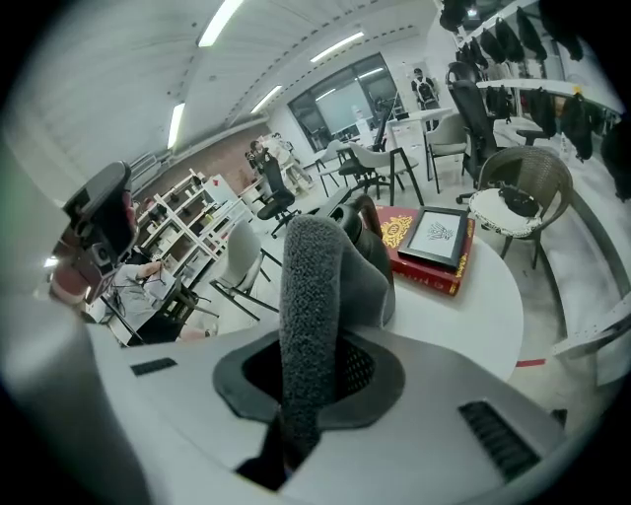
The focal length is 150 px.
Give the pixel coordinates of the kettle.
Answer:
[358,224]

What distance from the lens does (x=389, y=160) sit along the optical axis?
1034 millimetres

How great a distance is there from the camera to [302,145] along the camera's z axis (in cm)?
502.6

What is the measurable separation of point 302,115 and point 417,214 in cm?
627.5

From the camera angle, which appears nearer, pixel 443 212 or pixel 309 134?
pixel 443 212

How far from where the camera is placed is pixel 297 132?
469.5cm

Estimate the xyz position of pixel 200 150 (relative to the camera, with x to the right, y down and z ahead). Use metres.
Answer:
(-3.163, -2.688, 3.094)

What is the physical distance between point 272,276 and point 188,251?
2.656 m

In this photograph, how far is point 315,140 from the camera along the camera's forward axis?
498.8 cm

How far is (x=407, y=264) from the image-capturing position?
9.95 inches

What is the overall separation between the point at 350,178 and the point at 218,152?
156.11 inches

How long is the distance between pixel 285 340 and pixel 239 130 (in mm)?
5755

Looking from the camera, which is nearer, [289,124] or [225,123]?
[225,123]

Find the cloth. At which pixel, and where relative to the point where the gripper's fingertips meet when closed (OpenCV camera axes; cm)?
(310, 295), offset (0.5, -3.1, -4.1)

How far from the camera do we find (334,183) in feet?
9.097

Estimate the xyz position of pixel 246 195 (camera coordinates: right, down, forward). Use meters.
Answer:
(-2.008, -1.526, 4.084)

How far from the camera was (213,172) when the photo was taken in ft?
11.530

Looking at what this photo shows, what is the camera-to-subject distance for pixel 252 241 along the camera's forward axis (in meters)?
0.994

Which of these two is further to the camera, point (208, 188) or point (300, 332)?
point (208, 188)
